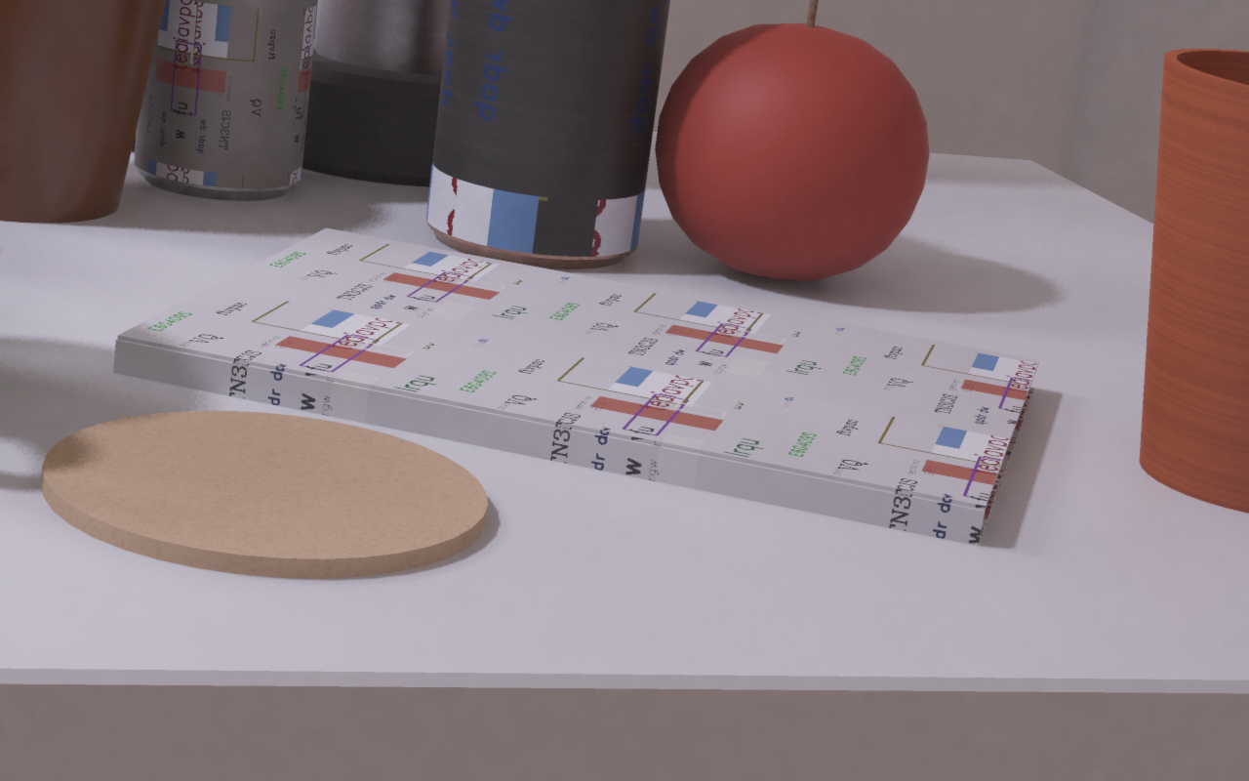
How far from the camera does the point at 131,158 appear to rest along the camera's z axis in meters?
0.83

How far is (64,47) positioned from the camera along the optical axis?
713 millimetres

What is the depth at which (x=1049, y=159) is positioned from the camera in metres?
4.70

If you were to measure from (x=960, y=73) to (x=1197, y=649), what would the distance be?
402.6cm

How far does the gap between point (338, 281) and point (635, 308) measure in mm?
81

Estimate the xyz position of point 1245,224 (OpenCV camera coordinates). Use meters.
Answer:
(0.145, -0.039, 0.589)

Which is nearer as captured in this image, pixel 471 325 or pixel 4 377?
pixel 4 377

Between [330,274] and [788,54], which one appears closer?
[330,274]

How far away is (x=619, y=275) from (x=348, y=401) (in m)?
0.19

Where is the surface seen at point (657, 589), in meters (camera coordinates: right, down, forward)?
(0.007, 0.040, 0.509)

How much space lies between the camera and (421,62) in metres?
0.85

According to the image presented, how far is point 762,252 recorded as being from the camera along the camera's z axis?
2.486 feet

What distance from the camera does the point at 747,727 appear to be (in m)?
0.47

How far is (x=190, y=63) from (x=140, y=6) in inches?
2.02

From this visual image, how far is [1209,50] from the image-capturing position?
2.096ft

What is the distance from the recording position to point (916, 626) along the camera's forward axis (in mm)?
507

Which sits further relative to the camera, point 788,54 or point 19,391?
point 788,54
